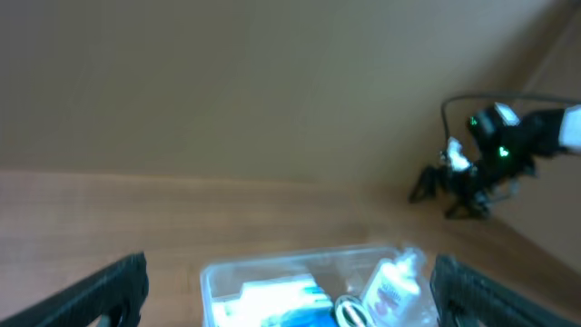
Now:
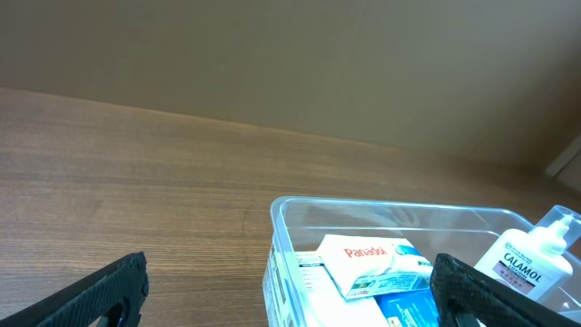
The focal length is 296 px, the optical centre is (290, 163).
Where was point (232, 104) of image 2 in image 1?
[179, 162]
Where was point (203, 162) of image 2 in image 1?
[154, 224]
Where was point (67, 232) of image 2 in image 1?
hidden
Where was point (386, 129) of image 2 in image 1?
[317, 169]
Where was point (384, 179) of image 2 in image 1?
[313, 217]
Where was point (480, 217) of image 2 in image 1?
[370, 254]
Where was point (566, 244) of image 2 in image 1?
[413, 274]
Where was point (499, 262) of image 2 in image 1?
[378, 289]
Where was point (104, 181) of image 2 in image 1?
[66, 256]
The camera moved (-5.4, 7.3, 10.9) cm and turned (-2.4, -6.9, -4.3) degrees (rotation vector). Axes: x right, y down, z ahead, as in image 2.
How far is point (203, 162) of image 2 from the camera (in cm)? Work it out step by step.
Match in image 1: (154, 224)
Lens distortion: small
With the camera's turn undone = (154, 224) rotated by (2.4, 6.9, 4.3) degrees = (192, 200)
Parallax in y = 200 - 162 = 38 px
Pixels from centre = 200 - 163 = 37 px
Depth = (focal length · move down - pixels from centre · move ahead) / parallax = (296 · 7.3 - 37 · 10.9) / 38 = (2160.8 - 403.3) / 38 = 1757.5 / 38 = 46.2 cm
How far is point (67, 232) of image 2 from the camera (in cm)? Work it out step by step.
Match in image 1: hidden, so can't triangulate
Estimated depth ≈ 28.6 cm
